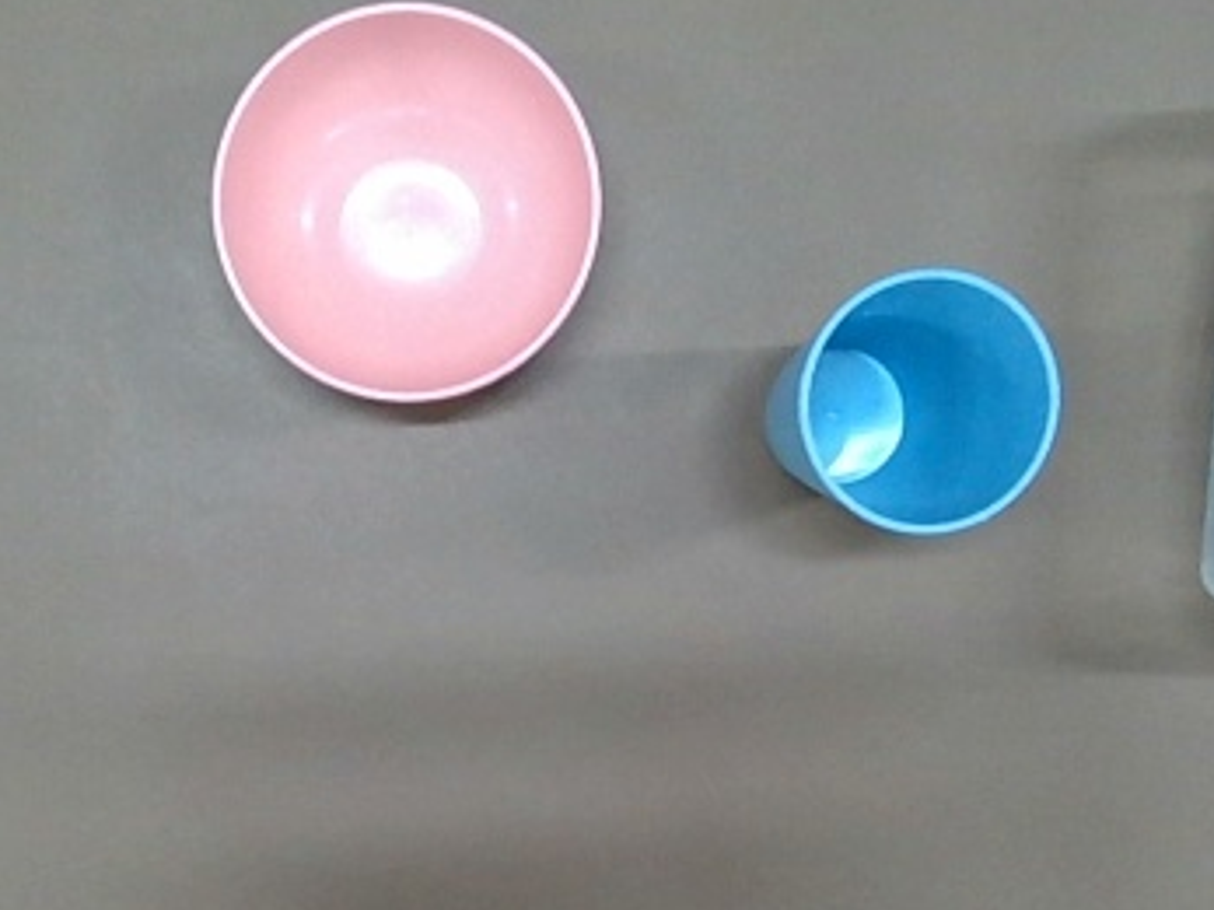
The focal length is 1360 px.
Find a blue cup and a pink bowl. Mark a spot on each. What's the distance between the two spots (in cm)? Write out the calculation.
Blue cup: at (914, 411), depth ≈ 52.0 cm
Pink bowl: at (411, 166), depth ≈ 50.6 cm
Difference in the image plane ≈ 21.3 cm
Depth difference = 52.0 - 50.6 = 1.4 cm
Distance = √(difference in the image plane² + depth difference²) = √(21.3² + 1.4²) = 21.3 cm
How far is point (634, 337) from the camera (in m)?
0.526
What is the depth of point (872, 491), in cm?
51.9
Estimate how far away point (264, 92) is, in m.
0.464
